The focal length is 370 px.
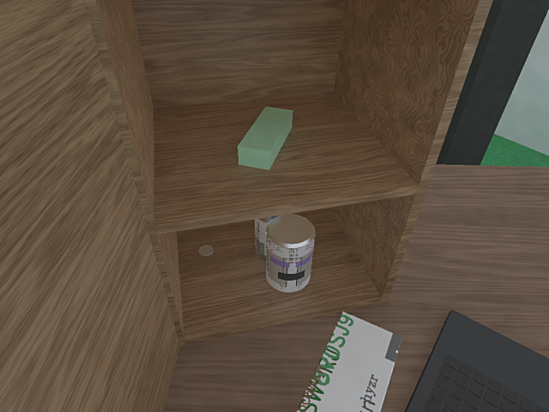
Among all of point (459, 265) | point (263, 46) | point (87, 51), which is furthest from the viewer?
point (459, 265)

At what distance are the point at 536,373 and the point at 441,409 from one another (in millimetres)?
153

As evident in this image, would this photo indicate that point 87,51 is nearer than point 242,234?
Yes

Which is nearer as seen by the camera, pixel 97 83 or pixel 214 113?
pixel 97 83

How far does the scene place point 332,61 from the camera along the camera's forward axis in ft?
2.034

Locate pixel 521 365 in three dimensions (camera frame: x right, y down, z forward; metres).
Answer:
(0.340, 0.220, 0.511)

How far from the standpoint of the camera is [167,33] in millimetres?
533

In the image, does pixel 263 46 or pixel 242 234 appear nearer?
pixel 263 46

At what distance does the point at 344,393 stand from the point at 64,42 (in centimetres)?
30.6

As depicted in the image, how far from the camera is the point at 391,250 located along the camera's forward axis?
1.758 ft

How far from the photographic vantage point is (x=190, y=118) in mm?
574

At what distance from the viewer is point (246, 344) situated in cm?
54.1

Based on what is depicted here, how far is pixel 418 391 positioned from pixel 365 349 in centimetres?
24.5

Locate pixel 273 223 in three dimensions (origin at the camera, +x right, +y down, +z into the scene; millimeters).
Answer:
(-2, 27, 559)

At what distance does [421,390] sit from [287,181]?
323 mm

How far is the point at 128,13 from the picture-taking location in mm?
439

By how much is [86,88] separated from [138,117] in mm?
133

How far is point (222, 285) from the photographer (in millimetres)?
605

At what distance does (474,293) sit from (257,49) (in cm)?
53.3

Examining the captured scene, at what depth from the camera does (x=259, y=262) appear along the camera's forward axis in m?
0.645

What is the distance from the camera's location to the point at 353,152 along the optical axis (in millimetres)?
504

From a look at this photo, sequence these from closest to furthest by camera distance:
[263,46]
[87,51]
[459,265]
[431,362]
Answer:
[87,51] → [431,362] → [263,46] → [459,265]

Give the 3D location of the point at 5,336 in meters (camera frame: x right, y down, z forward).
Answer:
(-0.140, 0.068, 0.193)
